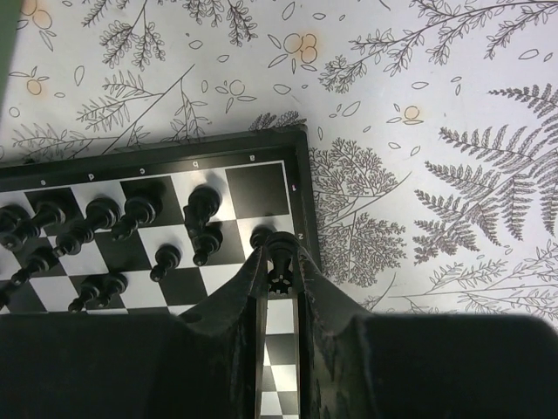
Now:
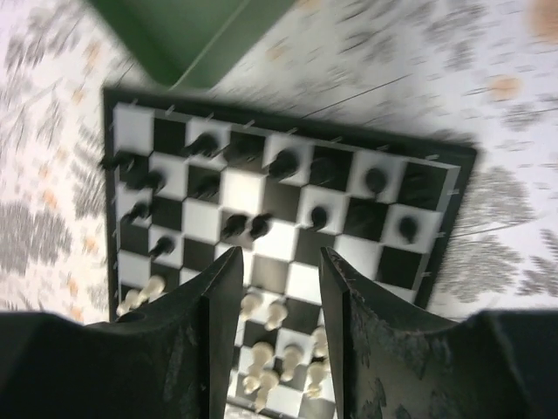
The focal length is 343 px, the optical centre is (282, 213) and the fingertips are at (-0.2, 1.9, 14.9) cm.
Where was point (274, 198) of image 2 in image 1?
[115, 251]
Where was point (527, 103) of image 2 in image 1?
[337, 57]
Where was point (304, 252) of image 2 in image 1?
[174, 294]
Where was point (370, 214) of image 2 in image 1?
[213, 240]
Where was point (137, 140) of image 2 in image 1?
out of view
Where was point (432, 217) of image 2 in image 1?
[284, 221]
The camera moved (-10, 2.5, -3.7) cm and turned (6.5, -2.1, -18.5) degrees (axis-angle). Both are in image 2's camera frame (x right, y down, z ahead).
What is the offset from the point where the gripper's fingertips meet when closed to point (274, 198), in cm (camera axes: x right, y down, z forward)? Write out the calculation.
Match in image 1: (115, 251)
Lens distortion: small
With the camera's turn undone = (115, 251) rotated by (-6.5, 2.1, 18.5) degrees = (119, 236)
Shift in x = 119 − 274 = -155 px
Pixels from centre = 119 − 282 = -163 px
Depth = (focal length × move right − pixels from centre × move ahead) / shift = (343 × (-10) − (-163) × (-3.7)) / (-155) = (-3430 − 603.1) / (-155) = -4033.1 / (-155) = 26.0 cm
Right of the camera = (x − centre x) × depth / focal length = (274 − 282) × 26.0 / 343 = -0.6 cm
Down from the camera = (y − centre y) × depth / focal length = (198 − 213) × 26.0 / 343 = -1.1 cm
From the fingertips = (right, down, depth) − fingertips = (-0.6, -1.1, 26.0) − (-0.2, 1.9, 14.9) = (-0.4, -3.0, 11.1) cm
If I closed now, would that point be between the fingertips? no
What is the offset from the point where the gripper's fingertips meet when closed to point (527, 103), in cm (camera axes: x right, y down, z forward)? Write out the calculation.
Match in image 1: (337, 57)
Lens distortion: small
With the camera's turn undone = (337, 57) rotated by (-6.5, 2.1, 18.5) degrees = (387, 126)
Shift in x = 387 − 527 = -140 px
Pixels from centre = 387 − 282 = 105 px
Depth = (focal length × move right − pixels from centre × move ahead) / shift = (343 × (-10) − 105 × (-3.7)) / (-140) = (-3430 − (-388.5)) / (-140) = -3041.5 / (-140) = 21.7 cm
Right of the camera ≈ 15.7 cm
Down from the camera ≈ -7.1 cm
From the fingertips = (right, down, depth) − fingertips = (15.7, -7.1, 21.7) − (-0.2, 1.9, 14.9) = (15.9, -9.0, 6.8) cm
If I closed now, would that point be between the fingertips? no
